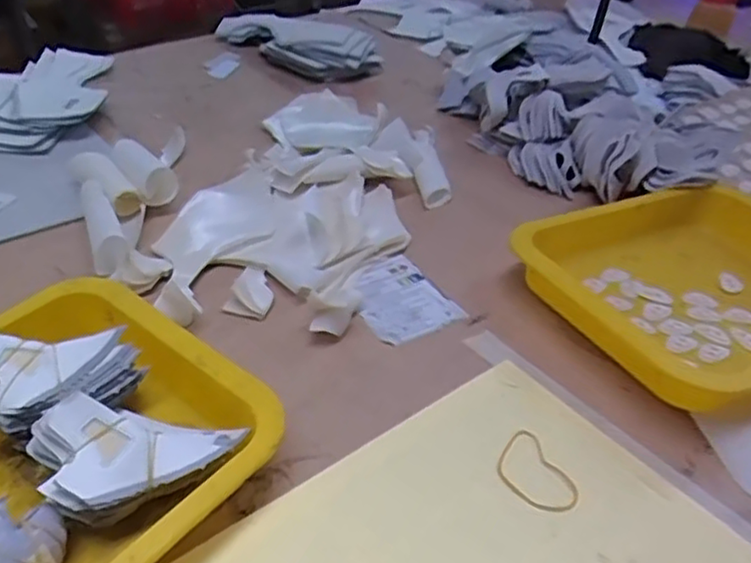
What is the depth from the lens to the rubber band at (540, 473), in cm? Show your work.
Edge pixels: (510, 436), (571, 510)
True span parallel to the image plane: about 5.7 cm
Apparent span = sqrt((571 - 510)^2 + (510 - 436)^2) = 96 px
Focal length: about 680 px
Distance = focal length * true span / apparent span = 680 * 5.7 / 96 = 40.4 cm
